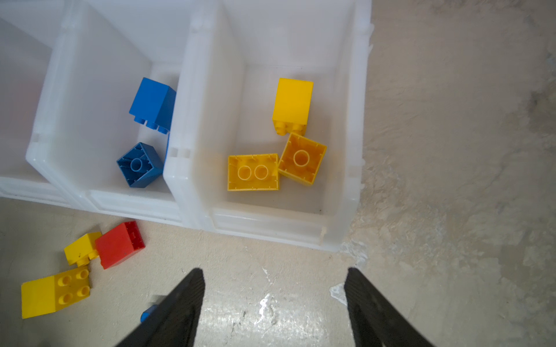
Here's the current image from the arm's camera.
Question: Distance check: which is closer to the gripper's fingertips, the red lego near column 120, row 242 or the yellow lego near column 294, row 93?
Answer: the yellow lego

Question: For the blue brick near column 151, row 109, the stationary target, which direction must the yellow lego near column 294, row 93 be moved horizontally in the image?
Answer: left

Question: The blue brick near column 151, row 109 doesn't move. Which direction in the frame, up or down, does the red lego near column 120, row 242 have to travel to reach it?
Answer: up

Question: Would the fingertips overshoot the blue brick near column 151, row 109 if the gripper advanced 6 cm? (yes/no)
Answer: no

